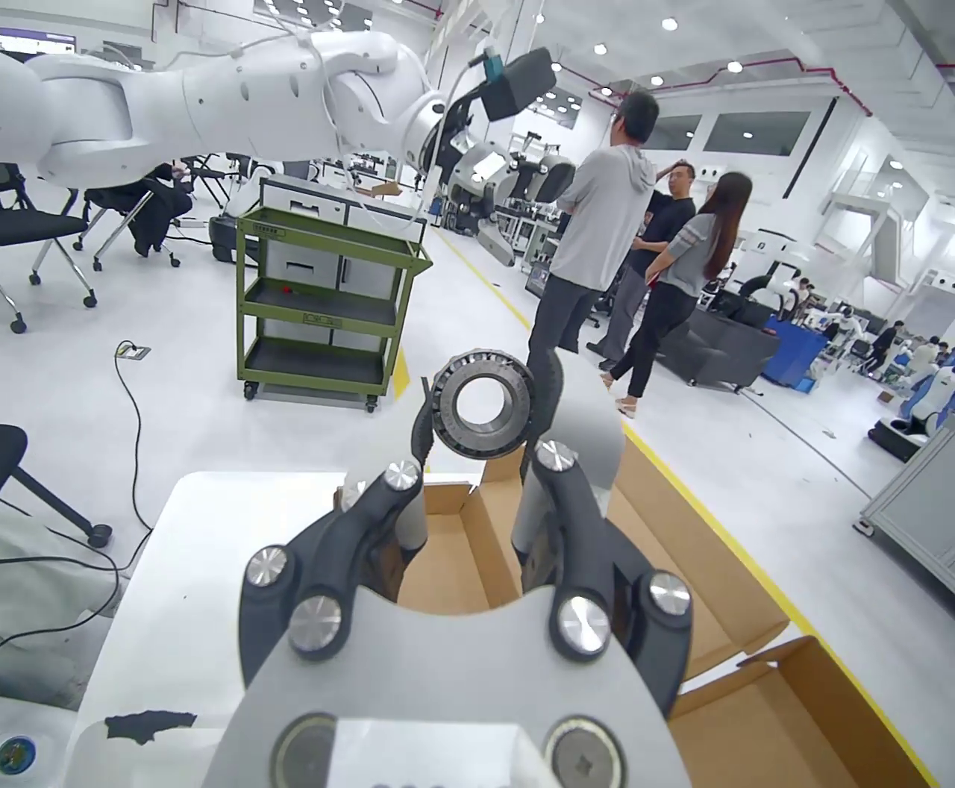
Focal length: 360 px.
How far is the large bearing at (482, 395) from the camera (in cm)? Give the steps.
True span ≈ 3.8 cm
Edge pixels: (482, 350), (482, 459)
Span in the image = 459 - 350 = 109 px
Depth = focal length · true span / span in the image = 360 · 3.8 / 109 = 12.6 cm
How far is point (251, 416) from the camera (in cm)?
148.6
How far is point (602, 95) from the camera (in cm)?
567.2
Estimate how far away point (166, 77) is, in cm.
30.7
